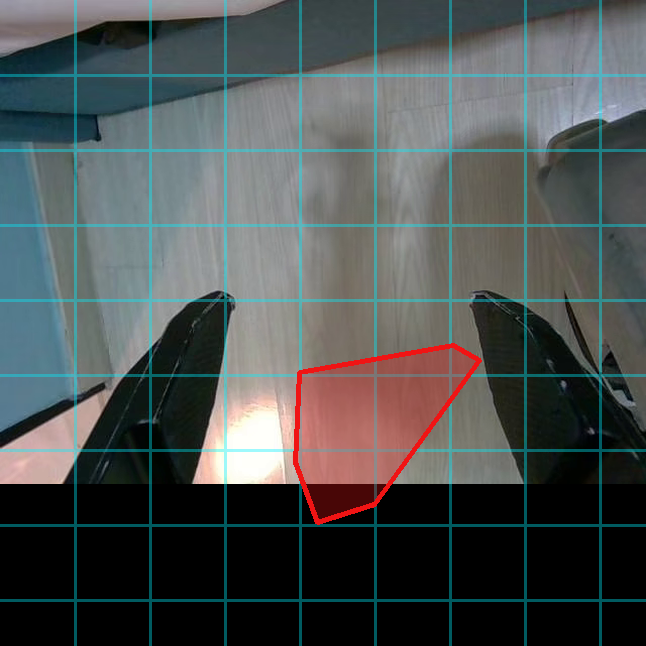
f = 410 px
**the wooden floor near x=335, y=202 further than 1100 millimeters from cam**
No.

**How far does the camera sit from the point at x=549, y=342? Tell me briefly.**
81 millimeters, roughly.

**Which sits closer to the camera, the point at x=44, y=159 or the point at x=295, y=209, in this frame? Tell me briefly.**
Looks like the point at x=295, y=209.

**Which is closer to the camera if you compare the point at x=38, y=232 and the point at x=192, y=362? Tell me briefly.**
Going with the point at x=192, y=362.

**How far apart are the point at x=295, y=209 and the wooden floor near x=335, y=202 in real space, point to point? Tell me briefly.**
Estimated: 55 millimeters.

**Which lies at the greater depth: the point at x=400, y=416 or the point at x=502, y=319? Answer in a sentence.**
The farther one is the point at x=400, y=416.

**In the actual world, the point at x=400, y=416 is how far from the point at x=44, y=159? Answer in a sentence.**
That's roughly 633 millimeters.

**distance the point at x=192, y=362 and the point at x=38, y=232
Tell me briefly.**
About 681 millimeters apart.

